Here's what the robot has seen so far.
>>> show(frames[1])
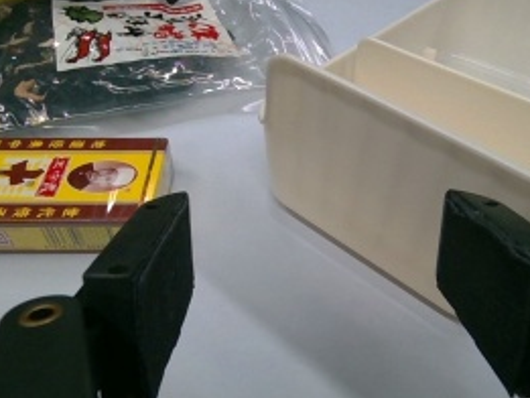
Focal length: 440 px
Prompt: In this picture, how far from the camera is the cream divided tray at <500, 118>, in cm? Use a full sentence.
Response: From where the picture was taken, the cream divided tray at <500, 118> is about 20.4 centimeters away.

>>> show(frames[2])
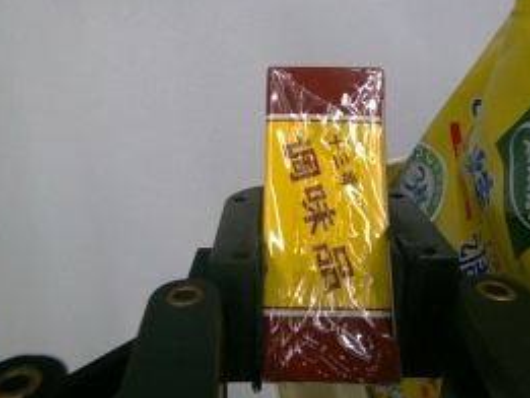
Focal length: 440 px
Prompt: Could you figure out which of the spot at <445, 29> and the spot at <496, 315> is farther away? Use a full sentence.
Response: As for the spot at <445, 29> and the spot at <496, 315>, the farther away is the spot at <445, 29>.

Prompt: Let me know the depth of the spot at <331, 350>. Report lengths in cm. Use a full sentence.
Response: The scene depth at the spot at <331, 350> is 8.0 centimeters.

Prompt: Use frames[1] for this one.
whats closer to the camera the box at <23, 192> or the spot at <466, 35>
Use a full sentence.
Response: Between the box at <23, 192> and the spot at <466, 35>, the one closer to the camera is the box at <23, 192>.

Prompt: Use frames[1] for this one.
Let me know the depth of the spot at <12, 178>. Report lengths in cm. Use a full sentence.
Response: In camera coordinates, the spot at <12, 178> has a depth of 20.8 centimeters.

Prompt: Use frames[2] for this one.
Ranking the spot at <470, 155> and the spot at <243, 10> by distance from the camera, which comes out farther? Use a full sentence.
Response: Between the spot at <470, 155> and the spot at <243, 10>, the more distant from the lens is the spot at <243, 10>.

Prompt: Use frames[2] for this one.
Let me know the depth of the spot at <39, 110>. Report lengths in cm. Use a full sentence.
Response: Measured from the camera, the spot at <39, 110> is 28.0 centimeters away.

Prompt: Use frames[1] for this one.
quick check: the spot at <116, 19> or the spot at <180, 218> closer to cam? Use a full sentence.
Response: In the depth comparison of the spot at <116, 19> and the spot at <180, 218>, the closer one is the spot at <180, 218>.

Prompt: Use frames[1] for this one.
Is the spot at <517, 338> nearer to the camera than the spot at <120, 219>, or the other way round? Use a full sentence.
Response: Comparing the spot at <120, 219> and the spot at <517, 338>, the smaller distance from the camera belongs to the spot at <517, 338>.

